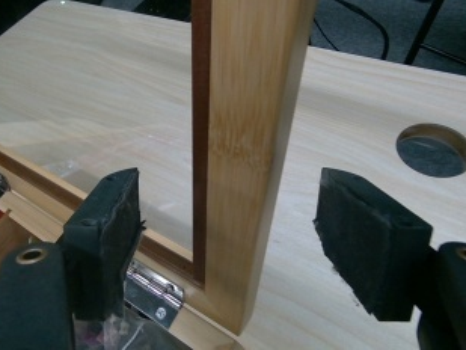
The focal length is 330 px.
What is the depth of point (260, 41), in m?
0.07
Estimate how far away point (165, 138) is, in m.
0.30
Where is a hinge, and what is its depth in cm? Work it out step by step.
Position in the image: (154, 294)
Edges: (140, 311), (161, 276)
Span in the image = sqrt((161 - 140)**2 + (311 - 276)**2) = 41 px
True span ~ 1.8 cm
Distance from the camera = focal length * true span / span in the image = 330 * 1.8 / 41 = 14.5 cm
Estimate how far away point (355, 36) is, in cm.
124.2
